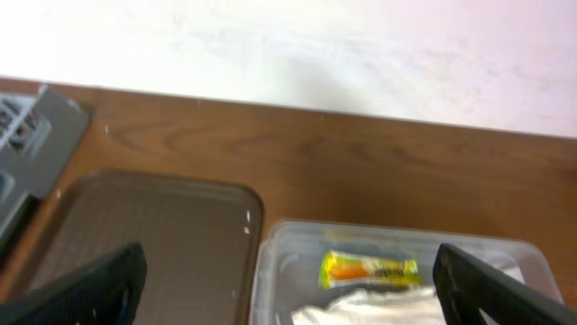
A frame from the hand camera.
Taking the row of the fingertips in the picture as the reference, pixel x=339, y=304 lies below it.
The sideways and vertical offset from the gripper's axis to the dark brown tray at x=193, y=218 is 14.1 cm left and 18.9 cm down.
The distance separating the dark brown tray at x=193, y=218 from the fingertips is 37.5 cm.
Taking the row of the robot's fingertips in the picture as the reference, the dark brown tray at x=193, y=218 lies above it.
